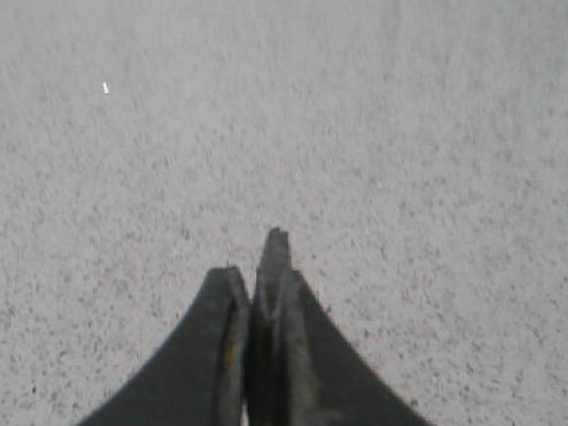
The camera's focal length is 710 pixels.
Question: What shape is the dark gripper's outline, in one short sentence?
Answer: It is roughly triangular, narrowing to a tip at the top.

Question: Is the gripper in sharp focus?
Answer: No, it's blurry

Question: Please tell me the depth of pixel (x=47, y=214) as seen from the camera. Give it in centimetres.
Answer: Depth: 37 centimeters.

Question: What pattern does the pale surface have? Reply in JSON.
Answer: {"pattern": "dark speckles"}

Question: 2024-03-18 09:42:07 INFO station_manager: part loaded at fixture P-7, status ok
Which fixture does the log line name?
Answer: The log line names fixture P-7.

Question: Measure the straight-line distance from pixel (x=281, y=266) to the speckled stone table seen at (x=160, y=103). Give it in centimetres.
Answer: Best guess: 36 centimeters.

Question: The speckled stone table seen at (x=160, y=103) or pixel (x=281, y=266): which one is nearer the camera?
Answer: I'd say pixel (x=281, y=266).

